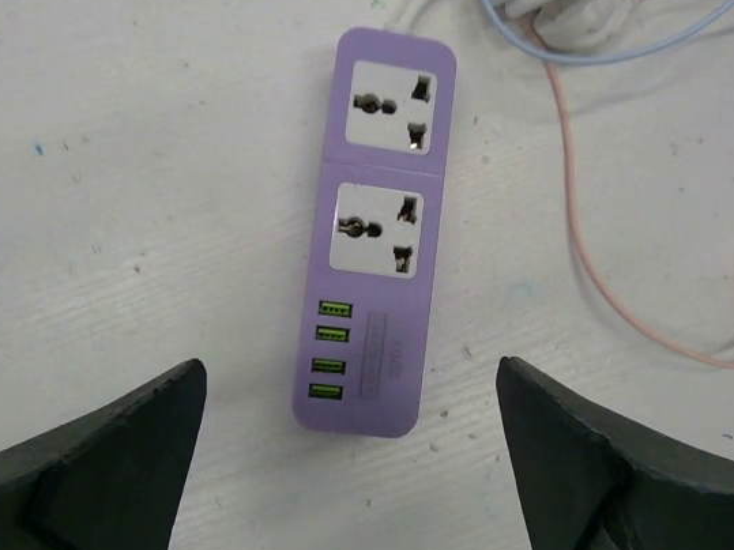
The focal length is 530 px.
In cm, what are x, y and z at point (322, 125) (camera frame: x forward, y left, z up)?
(23.4, 2.0, 6.5)

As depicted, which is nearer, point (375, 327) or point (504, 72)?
point (375, 327)

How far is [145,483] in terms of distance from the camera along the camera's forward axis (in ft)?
0.356

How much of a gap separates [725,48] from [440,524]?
0.885ft

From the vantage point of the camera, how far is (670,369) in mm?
245

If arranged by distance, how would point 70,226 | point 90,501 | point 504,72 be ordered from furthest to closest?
point 504,72 > point 70,226 > point 90,501

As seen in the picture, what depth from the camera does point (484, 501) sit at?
23.0cm

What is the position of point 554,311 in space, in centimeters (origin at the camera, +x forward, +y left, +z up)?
(24.0, -8.6, -1.7)

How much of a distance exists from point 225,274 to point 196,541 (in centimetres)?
11.0

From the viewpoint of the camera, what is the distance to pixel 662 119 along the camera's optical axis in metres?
0.253

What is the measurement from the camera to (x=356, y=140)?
0.669 feet

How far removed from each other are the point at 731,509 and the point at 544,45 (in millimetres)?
243

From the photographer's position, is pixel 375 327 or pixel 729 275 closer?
pixel 375 327

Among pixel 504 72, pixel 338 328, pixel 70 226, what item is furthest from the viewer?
pixel 504 72

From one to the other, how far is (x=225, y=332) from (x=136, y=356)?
0.036 m

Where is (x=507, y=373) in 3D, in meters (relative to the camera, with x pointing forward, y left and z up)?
(0.137, -0.037, -0.026)

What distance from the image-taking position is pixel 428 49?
0.209m

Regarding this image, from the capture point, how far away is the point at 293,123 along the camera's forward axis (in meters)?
0.233

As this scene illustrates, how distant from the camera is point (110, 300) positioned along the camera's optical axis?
21.9 centimetres

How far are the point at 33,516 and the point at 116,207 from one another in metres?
0.170

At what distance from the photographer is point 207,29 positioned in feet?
0.758

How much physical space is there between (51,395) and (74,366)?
0.046ft
